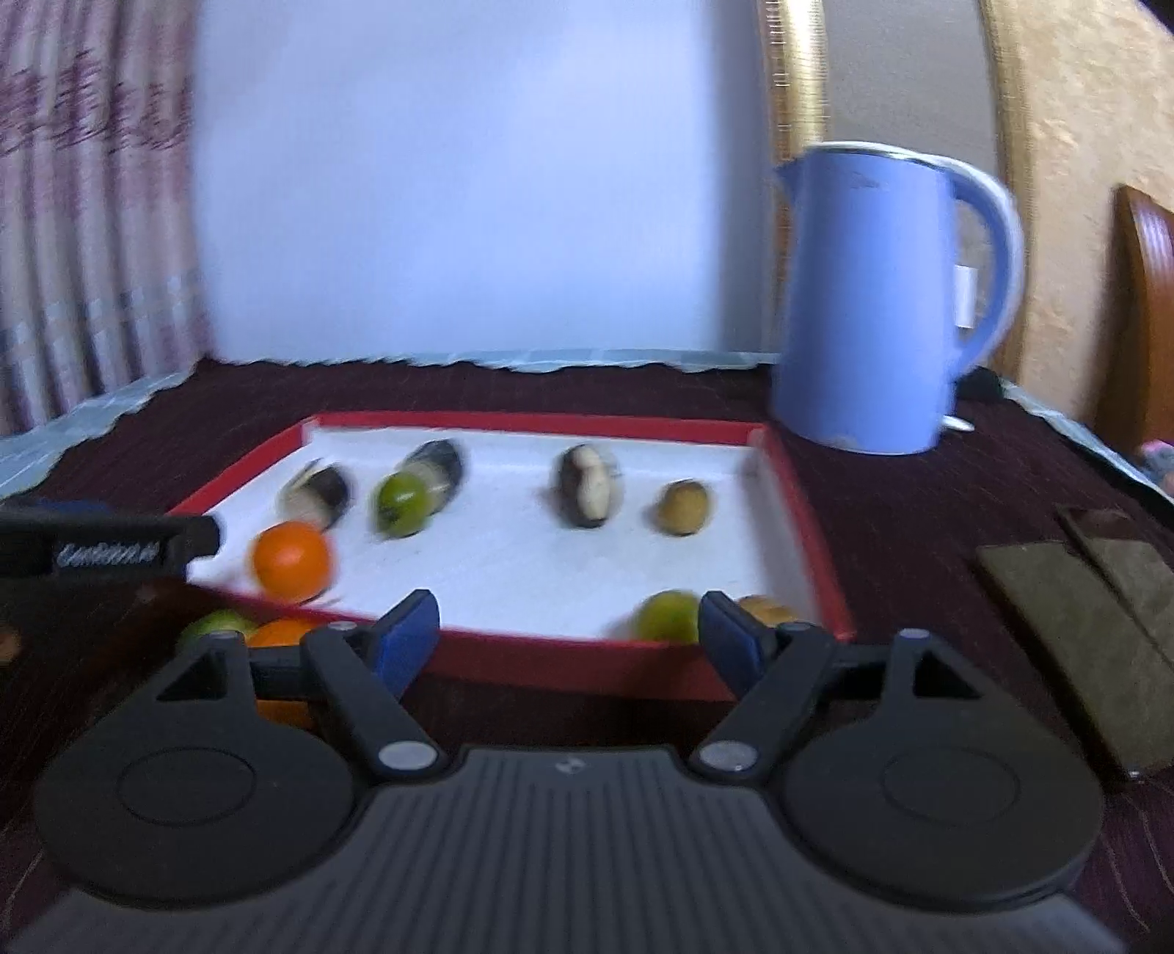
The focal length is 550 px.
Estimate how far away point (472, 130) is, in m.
0.777
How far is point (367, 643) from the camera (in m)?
0.093
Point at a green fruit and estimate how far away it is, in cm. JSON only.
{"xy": [401, 498], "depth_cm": 27.1}
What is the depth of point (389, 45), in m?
0.728
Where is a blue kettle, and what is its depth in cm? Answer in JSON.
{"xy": [874, 356], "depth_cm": 34.5}
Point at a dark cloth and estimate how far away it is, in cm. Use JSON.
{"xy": [907, 525], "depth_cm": 26.9}
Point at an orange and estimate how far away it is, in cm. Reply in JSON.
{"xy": [291, 558], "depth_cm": 21.6}
